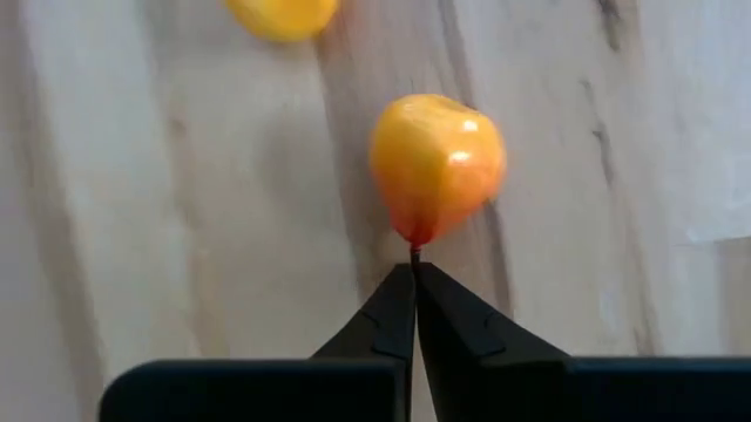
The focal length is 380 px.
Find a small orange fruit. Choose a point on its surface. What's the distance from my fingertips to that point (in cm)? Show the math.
Where the fingertips would meet: pixel (420, 275), depth ~ 10.9 cm
Small orange fruit: pixel (437, 164), depth ~ 8.8 cm
Forward = object depth - fingertip depth = 8.8 - 10.9 = -2.1 cm
Right of the fingertips ~ 0.2 cm
Down from the fingertips ~ -2.9 cm
Distance = sqrt(forward**2 + right**2 + down**2) = sqrt((-2.1)**2 + 0.2**2 + (-2.9)**2) = 3.6 cm
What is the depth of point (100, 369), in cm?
12.6
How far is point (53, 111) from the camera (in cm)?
12.1
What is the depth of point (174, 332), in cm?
12.2
